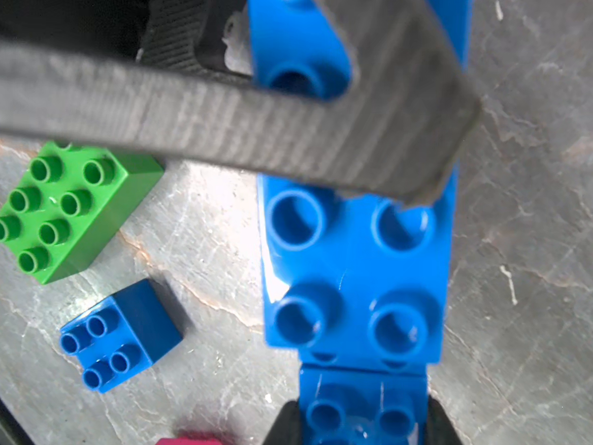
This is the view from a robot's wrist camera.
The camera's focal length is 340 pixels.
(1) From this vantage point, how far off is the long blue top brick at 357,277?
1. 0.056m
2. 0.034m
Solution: 1.
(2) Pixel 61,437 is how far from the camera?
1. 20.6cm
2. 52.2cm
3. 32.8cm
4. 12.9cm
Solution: 1.
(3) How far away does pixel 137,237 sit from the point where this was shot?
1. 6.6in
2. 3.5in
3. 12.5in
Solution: 1.
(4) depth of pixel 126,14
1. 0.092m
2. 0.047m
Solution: 1.
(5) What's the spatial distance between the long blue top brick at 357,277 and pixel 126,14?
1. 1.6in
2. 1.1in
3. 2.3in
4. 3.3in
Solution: 4.
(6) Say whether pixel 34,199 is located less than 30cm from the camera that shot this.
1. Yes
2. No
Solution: 1.
